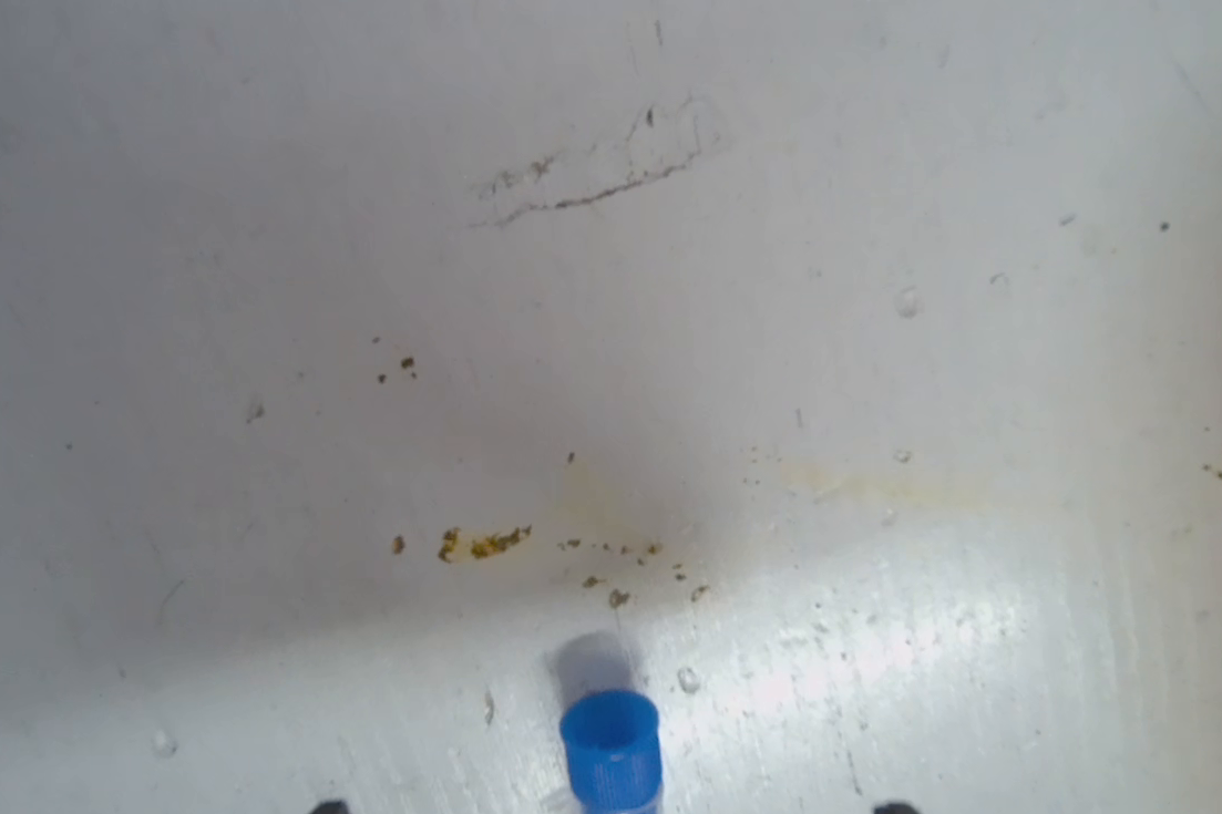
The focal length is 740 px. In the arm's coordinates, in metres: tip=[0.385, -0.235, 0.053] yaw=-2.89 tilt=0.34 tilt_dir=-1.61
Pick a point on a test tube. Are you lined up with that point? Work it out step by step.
Test tube: at (608, 728)
Going straight down, the gripper lands at: (543, 673)
Offset right in the picture ~ 0.011 m
Offset up in the picture ~ -0.006 m
Picture right, in the arm's axes = (cos(yaw), sin(yaw)) = (cos(-2.89), sin(-2.89)) = (-0.969, -0.249)
Picture up, in the arm's axes = (-sin(yaw), cos(yaw)) = (0.249, -0.969)
Move = offset right * picture right + offset up * picture up = 0.011 * (-0.969, -0.249) + (-0.006) * (0.249, -0.969) = (-0.012, 0.003) m
Target = tip + move = (0.385, -0.235) + (-0.012, 0.003) = (0.373, -0.232) m
Distance to move = sqrt((-0.012)**2 + 0.003**2) = 0.012 m
Lined up (within 0.02 m)? 0.012 < 0.02, so yes
